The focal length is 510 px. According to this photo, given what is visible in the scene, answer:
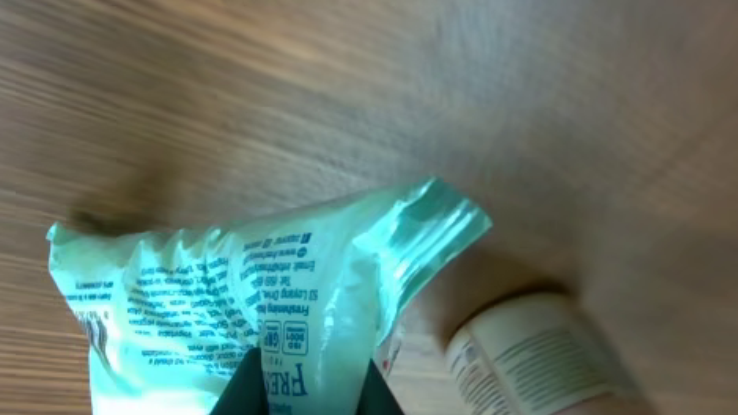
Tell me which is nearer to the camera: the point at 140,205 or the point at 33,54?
the point at 33,54

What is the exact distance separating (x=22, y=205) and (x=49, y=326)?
0.06 meters

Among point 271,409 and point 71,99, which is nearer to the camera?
point 271,409

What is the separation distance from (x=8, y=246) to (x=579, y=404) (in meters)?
0.19

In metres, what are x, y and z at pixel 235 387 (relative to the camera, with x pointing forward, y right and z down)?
(0.074, -0.020, 0.027)

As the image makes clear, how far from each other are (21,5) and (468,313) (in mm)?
194

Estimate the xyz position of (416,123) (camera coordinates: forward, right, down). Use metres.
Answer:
(0.148, 0.013, -0.024)

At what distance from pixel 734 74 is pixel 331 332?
0.16 metres

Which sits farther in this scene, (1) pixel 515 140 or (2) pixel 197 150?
(1) pixel 515 140

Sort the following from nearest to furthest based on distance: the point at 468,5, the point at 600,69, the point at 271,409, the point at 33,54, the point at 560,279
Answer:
the point at 271,409, the point at 33,54, the point at 468,5, the point at 600,69, the point at 560,279

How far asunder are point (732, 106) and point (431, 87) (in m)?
0.11

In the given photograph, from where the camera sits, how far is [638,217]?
209mm

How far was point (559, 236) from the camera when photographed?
204 mm

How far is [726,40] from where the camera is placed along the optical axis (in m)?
0.16

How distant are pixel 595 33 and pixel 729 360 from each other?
291 mm

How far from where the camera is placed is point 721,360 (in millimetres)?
339

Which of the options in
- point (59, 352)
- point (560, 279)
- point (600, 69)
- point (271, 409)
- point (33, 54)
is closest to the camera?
point (271, 409)

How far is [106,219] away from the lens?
141 millimetres

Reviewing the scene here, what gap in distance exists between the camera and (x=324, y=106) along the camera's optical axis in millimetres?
136

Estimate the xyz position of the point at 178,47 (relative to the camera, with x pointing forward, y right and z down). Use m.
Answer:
(0.114, -0.045, -0.037)

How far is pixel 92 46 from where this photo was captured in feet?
0.35

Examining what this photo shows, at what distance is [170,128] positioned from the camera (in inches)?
5.01

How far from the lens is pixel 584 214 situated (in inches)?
7.83
